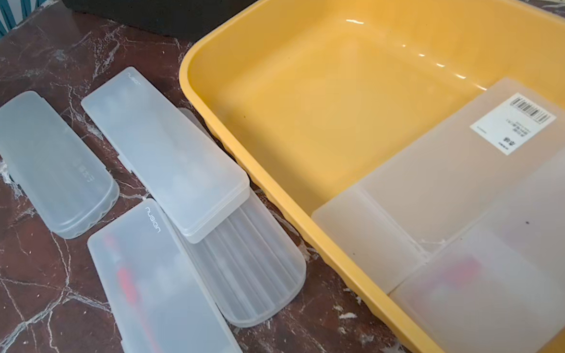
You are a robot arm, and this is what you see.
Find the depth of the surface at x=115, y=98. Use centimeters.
The camera is 30.9cm from the surface at x=115, y=98.
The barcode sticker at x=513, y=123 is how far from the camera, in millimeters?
That's 292mm.
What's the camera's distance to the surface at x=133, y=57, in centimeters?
Approximately 41.3cm.
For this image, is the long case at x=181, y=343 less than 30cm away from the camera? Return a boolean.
true
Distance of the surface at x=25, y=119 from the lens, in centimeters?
The depth is 34.1cm.
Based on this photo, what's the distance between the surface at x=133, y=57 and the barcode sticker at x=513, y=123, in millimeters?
Roughly 411mm in a straight line.
